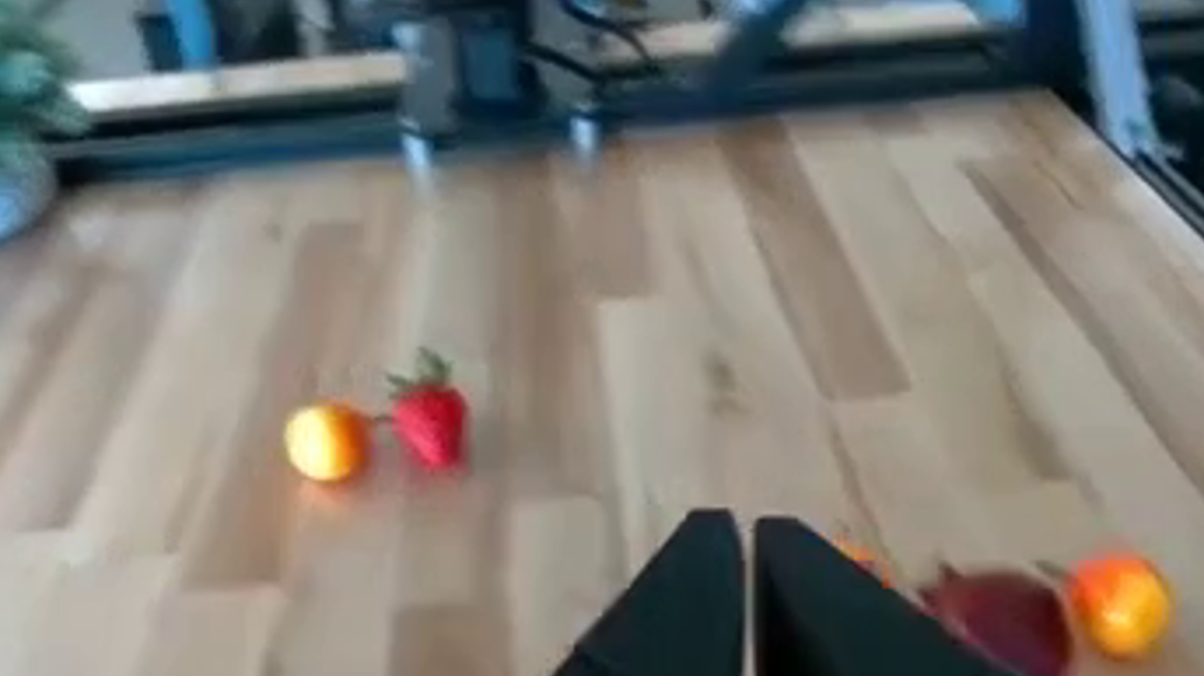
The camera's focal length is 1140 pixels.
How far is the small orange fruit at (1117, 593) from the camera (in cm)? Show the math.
True size ≈ 3.3 cm
Opposite edges: (1099, 557), (1146, 651)
Size in pixels = √((1146 − 1099)² + (651 − 557)²) = 105 px
Distance from the camera = focal length × true size ÷ size in pixels = 1140 × 3.3 ÷ 105 = 35.8 cm
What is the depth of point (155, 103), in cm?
77.7
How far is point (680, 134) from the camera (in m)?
0.73
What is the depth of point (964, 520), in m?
0.43
